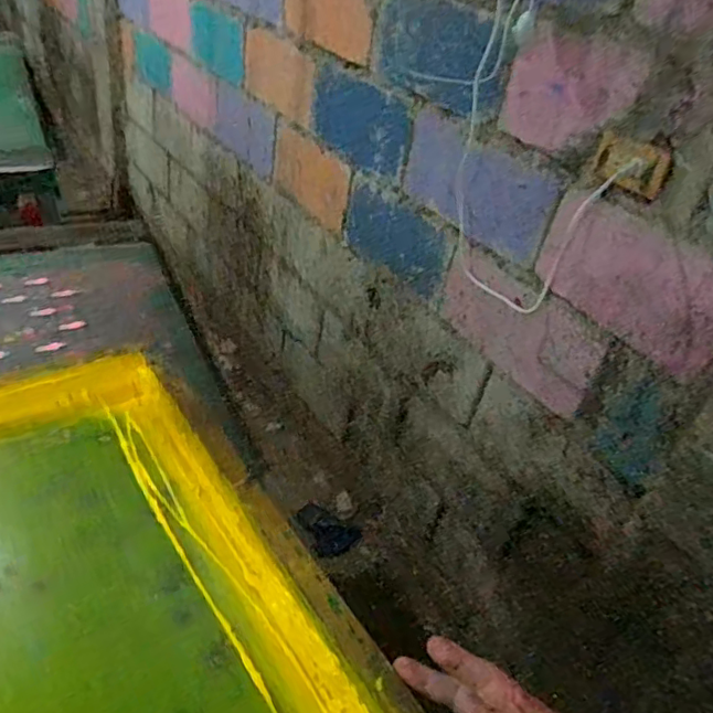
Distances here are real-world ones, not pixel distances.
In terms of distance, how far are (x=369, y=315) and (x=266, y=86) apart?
0.827m

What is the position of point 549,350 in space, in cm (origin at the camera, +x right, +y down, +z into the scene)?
(37.2, -1.2, 119.1)

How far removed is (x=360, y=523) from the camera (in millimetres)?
1821

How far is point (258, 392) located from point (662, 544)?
1513mm

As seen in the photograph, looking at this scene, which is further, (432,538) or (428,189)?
(432,538)

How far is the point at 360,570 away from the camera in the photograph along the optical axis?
5.950ft

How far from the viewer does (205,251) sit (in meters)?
2.540

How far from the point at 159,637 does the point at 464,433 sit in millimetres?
1035

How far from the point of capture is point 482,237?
1.301 m

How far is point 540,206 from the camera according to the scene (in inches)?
45.99

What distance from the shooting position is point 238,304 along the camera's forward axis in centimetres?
236.4

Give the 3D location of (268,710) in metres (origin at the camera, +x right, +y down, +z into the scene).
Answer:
(-0.068, 0.275, 0.480)

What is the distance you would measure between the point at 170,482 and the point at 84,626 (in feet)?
0.542

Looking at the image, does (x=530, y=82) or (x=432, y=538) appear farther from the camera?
(x=432, y=538)

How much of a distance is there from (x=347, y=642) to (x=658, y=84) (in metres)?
0.908

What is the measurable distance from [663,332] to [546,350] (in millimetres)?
235

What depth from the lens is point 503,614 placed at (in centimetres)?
150.7

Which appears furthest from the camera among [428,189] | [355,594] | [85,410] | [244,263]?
[244,263]

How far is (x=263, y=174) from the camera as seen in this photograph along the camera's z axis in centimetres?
206.0

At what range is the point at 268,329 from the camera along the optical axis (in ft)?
7.233

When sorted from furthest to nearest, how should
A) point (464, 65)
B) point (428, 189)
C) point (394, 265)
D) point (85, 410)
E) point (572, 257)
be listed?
point (394, 265)
point (428, 189)
point (464, 65)
point (572, 257)
point (85, 410)

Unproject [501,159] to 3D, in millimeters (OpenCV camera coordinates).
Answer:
(289, -393, 1229)

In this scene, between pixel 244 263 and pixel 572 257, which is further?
pixel 244 263
